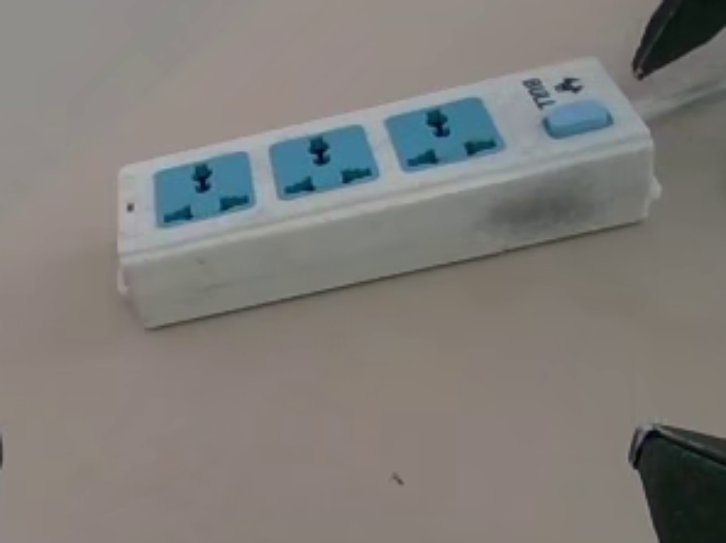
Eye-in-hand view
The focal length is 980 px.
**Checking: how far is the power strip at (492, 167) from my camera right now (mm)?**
302

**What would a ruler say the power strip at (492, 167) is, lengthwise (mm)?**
168

